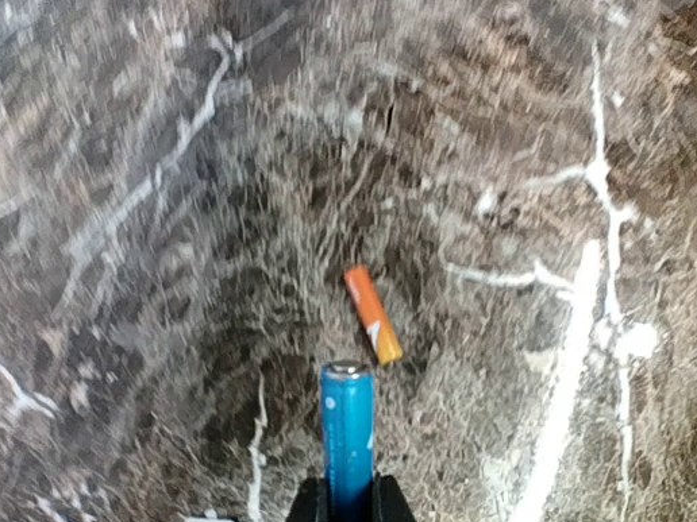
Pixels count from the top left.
> What is the distance between the camera and the surface at (83, 507)? No need to be exact.
183 millimetres
> Tell me if the surface at (19, 159) is nearer to the camera than 100 millimetres.
no
> Say whether the surface at (563, 150) is located less than 100 millimetres from the camera that shot this.
no
> Estimate depth: the surface at (341, 31). No need to be exact.
255 millimetres
> Please compute the straight-line distance between the surface at (423, 244) and the surface at (147, 12). No need to be exact.
254 millimetres
> Can you tell how much farther the camera is from the surface at (147, 12) than from the surface at (423, 244)? No need to be exact.
64 millimetres
> Work out how far the surface at (404, 383) is from the camera's viewpoint. No need to be exact.
195 millimetres
